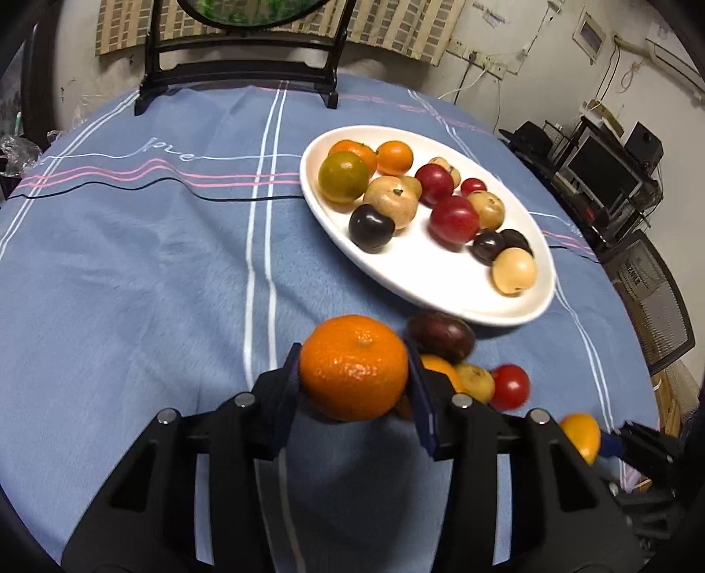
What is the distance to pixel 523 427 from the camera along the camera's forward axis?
6.3cm

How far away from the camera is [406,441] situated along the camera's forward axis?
0.123 m

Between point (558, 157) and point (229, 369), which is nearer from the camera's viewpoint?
point (229, 369)

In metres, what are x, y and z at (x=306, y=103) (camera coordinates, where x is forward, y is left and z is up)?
(0.379, 0.077, 0.295)

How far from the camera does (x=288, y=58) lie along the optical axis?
30.57 inches

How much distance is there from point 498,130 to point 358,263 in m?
1.456

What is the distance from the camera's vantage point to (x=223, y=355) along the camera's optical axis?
124mm

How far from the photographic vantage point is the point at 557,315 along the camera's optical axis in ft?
0.705

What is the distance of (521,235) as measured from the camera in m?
0.221

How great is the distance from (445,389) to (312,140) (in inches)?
11.56

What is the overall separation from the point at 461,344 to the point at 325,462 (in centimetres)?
9.2

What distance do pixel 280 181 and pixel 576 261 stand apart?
0.392 metres

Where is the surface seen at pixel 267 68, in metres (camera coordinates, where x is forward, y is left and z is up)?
(0.352, 0.149, 0.372)

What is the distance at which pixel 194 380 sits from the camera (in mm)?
112

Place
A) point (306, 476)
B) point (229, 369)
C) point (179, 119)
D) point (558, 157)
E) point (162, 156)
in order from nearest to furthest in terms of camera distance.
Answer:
point (306, 476), point (229, 369), point (162, 156), point (179, 119), point (558, 157)

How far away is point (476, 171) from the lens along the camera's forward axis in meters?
0.293

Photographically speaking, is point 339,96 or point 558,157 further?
point 558,157
